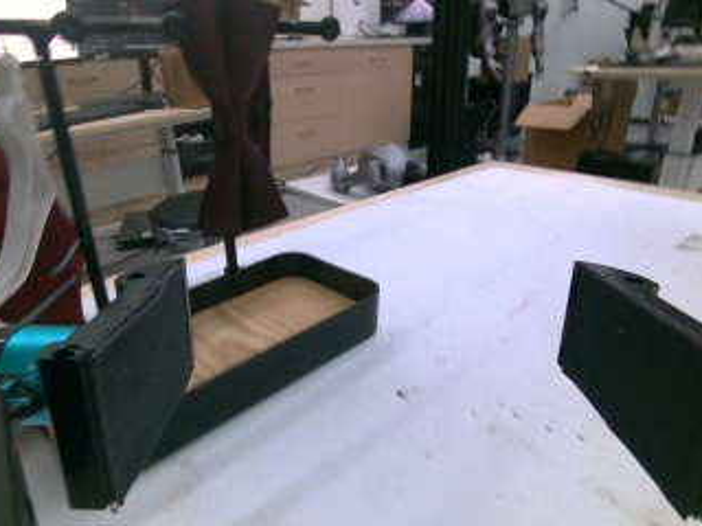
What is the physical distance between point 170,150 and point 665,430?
6.702ft

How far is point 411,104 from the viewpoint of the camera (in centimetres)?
356.6

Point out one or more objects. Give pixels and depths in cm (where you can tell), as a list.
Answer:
- bow tie [238, 121]
- tray [303, 349]: 26.6 cm

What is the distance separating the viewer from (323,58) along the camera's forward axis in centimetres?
295.5

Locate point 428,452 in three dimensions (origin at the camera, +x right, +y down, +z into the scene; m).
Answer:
(0.036, 0.088, 0.223)

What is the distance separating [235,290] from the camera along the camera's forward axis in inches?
13.37

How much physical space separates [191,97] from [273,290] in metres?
1.394

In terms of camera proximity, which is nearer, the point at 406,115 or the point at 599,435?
the point at 599,435

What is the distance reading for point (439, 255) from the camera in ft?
1.405

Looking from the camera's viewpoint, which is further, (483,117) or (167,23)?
(483,117)

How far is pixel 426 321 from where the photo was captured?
330mm

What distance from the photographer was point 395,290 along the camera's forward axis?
14.55 inches

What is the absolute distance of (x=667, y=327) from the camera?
0.238ft

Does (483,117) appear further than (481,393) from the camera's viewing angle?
Yes

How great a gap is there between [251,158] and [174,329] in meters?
0.179

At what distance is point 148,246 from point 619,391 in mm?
2263

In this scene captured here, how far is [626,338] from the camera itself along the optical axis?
82 millimetres

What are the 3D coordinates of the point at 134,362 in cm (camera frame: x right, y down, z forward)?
(-3.4, 1.6, 7.3)
